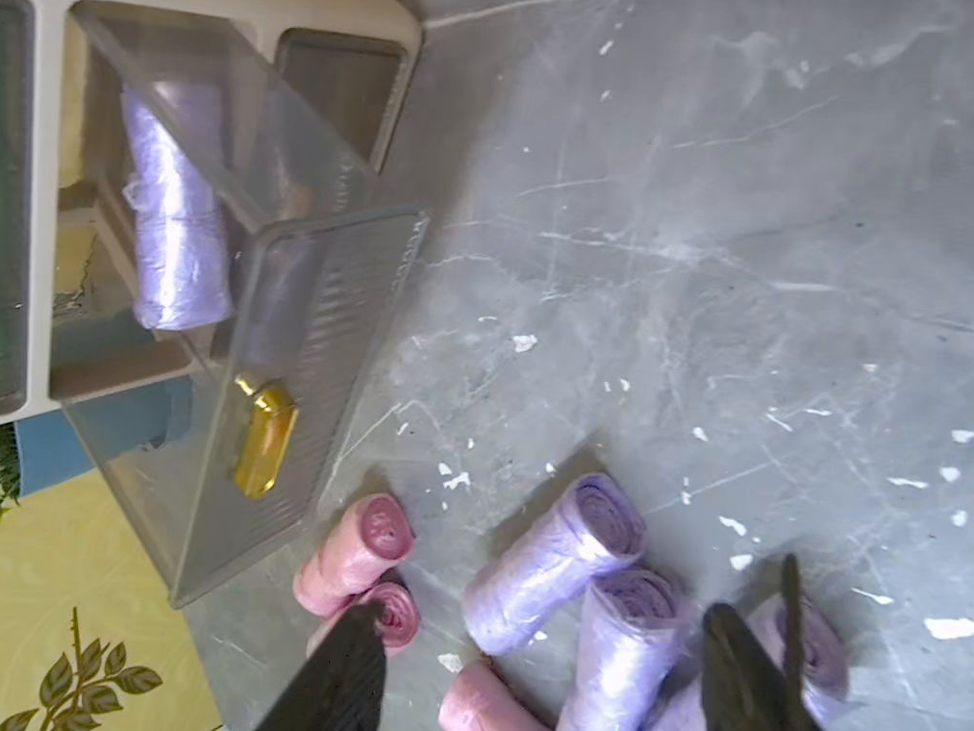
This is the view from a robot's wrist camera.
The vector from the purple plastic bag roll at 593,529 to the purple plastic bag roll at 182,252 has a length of 21 cm.
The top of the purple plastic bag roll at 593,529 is 3 cm above the work surface.
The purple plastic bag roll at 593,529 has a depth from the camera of 27 cm.
